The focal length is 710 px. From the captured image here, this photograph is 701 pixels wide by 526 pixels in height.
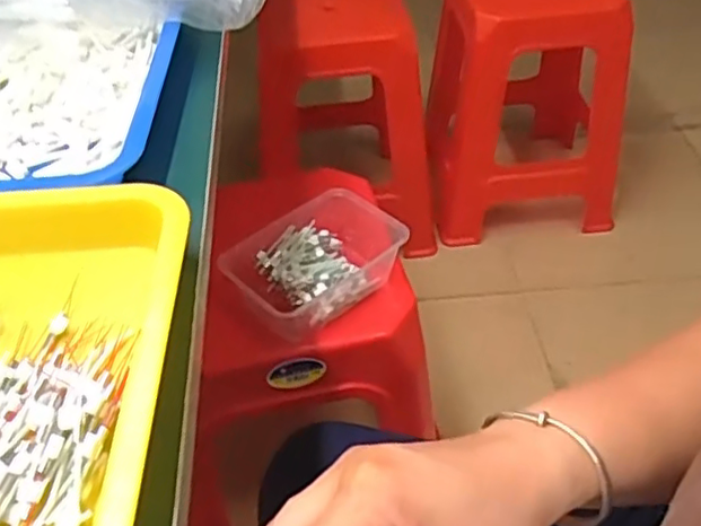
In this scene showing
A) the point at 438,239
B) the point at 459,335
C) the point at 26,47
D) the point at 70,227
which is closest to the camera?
the point at 70,227

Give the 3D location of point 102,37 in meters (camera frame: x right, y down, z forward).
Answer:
(-0.202, -0.184, 0.566)

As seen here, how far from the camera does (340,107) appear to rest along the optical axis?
1556 millimetres

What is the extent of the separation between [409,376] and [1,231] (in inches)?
17.49

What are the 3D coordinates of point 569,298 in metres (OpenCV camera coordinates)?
(0.412, 0.067, 1.352)

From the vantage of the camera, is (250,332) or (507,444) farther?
(250,332)

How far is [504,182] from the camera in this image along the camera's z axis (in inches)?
54.04

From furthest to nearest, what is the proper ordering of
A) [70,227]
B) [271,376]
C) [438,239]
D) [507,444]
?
[438,239] > [271,376] > [70,227] > [507,444]

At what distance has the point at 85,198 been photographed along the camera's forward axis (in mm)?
403

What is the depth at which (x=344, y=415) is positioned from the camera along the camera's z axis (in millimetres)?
800

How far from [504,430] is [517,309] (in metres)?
1.04

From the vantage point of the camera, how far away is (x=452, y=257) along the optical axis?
1379 mm

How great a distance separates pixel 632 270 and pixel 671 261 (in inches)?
3.81

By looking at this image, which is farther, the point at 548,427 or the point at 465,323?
the point at 465,323

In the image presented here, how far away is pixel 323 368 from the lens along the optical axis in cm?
69.7

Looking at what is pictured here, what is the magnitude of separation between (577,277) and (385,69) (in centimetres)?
53.5

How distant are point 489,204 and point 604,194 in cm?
22.3

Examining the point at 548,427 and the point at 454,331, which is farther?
the point at 454,331

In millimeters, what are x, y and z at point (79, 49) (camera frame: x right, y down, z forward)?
(-215, -170, 549)

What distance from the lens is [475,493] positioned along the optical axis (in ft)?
0.94

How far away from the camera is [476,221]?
148.6 cm

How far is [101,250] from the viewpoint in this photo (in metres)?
0.40

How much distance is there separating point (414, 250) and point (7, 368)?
1158 millimetres
